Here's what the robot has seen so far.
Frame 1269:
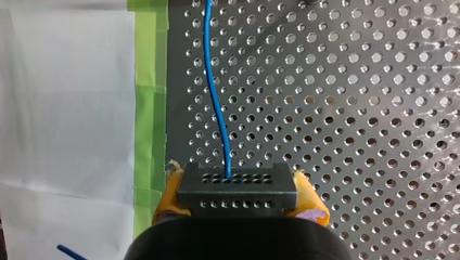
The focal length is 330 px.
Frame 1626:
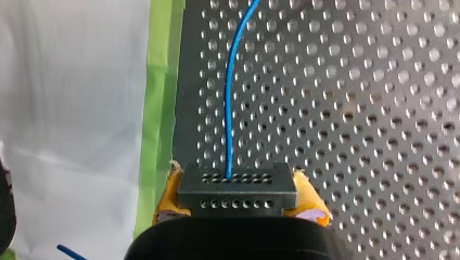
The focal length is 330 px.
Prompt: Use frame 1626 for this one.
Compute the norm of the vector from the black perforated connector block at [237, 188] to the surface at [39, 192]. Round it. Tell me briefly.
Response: Just about 50 centimetres.

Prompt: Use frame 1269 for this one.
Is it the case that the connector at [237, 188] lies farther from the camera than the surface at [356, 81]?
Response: no

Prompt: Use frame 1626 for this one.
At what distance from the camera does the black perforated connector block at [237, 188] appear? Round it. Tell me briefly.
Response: I'd estimate 11 centimetres.

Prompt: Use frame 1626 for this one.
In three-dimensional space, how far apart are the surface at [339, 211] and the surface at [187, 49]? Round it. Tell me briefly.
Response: About 23 centimetres, straight-line.

